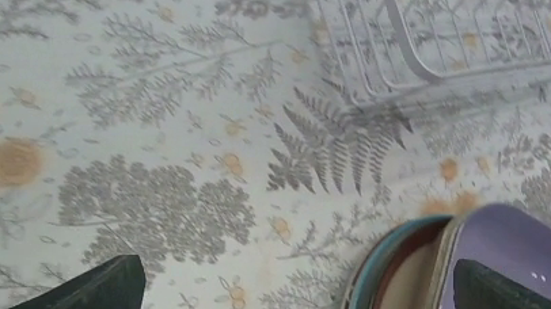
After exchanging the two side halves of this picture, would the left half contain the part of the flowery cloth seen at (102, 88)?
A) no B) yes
A
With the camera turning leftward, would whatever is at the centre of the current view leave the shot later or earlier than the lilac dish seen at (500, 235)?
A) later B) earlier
A
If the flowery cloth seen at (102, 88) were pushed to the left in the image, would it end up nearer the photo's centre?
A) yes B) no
B
